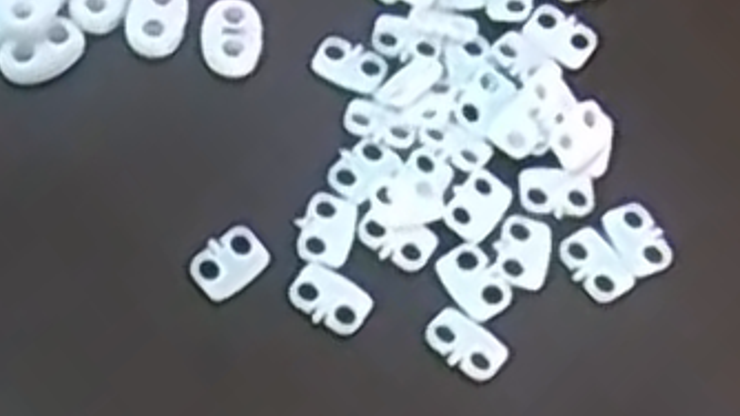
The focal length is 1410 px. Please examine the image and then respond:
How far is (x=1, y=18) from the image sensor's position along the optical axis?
1.122 ft

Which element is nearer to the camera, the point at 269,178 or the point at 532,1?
the point at 269,178

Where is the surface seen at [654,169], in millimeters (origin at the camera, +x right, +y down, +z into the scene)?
(71, -10, 364)

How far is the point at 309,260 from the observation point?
1.100 ft

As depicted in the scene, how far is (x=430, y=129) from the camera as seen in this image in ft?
1.166

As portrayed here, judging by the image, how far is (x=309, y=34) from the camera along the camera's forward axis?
0.363m

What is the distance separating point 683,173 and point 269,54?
109mm

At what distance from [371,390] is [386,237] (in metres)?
0.039

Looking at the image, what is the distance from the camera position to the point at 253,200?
1.106 feet

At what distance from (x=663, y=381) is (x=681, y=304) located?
0.022 metres

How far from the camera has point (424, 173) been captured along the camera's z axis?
1.144ft

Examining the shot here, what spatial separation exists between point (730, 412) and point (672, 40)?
105 millimetres

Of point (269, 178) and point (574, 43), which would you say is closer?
point (269, 178)

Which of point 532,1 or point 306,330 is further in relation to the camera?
point 532,1

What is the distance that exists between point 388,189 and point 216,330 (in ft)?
0.183

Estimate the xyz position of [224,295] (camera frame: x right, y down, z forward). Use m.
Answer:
(-0.034, 0.020, 0.329)

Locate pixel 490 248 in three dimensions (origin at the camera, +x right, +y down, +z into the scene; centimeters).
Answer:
(2.9, 1.0, 34.4)

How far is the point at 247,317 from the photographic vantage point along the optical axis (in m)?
0.328

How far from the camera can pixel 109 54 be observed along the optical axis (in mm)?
353

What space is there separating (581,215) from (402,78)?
0.057m

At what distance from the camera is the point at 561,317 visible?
341mm
